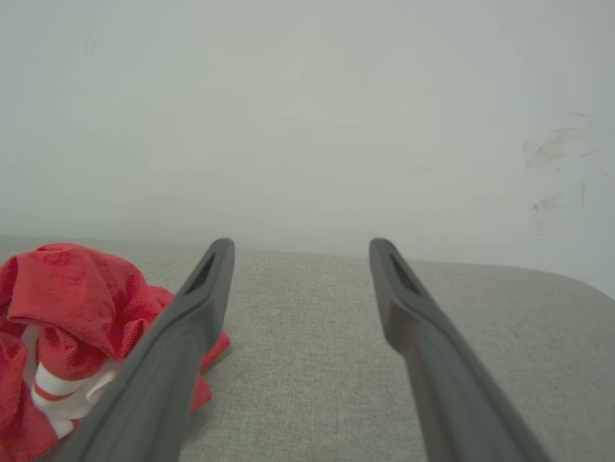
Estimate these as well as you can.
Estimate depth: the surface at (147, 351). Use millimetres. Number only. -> 69
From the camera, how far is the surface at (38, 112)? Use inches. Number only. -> 22.8
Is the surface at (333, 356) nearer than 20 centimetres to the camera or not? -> no
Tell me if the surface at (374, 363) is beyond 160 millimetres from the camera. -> yes
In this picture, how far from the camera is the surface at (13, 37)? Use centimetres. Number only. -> 53.0
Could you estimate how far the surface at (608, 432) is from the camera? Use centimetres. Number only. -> 22.6
